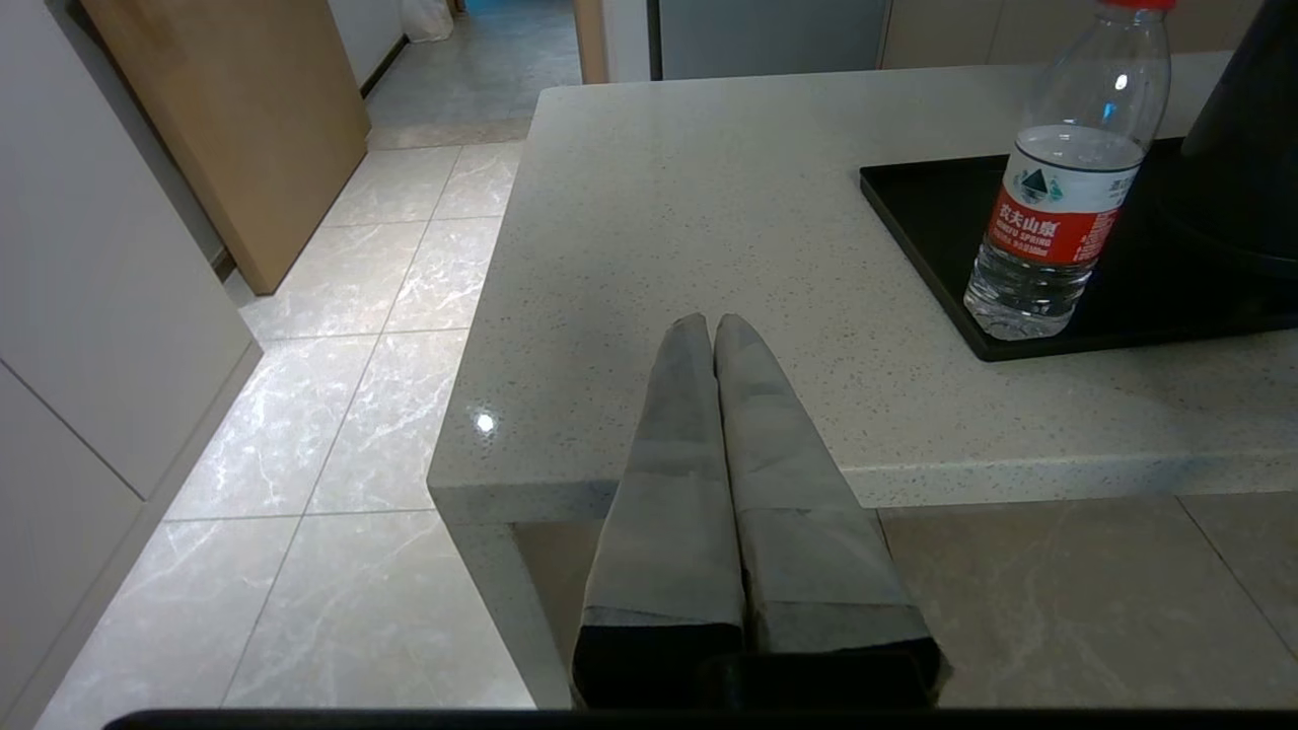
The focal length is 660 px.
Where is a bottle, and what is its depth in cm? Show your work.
Pixel: (1097, 102)
Opposite edges: (1017, 138), (1127, 188)
Apparent size = √((1127 - 1017)² + (188 - 138)²) = 121 px
Real size ≈ 6.5 cm
Depth = focal length · real size / apparent size = 660 · 6.5 / 121 = 35.5 cm
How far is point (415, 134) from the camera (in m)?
2.946
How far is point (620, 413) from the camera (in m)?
0.427
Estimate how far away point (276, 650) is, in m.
1.209
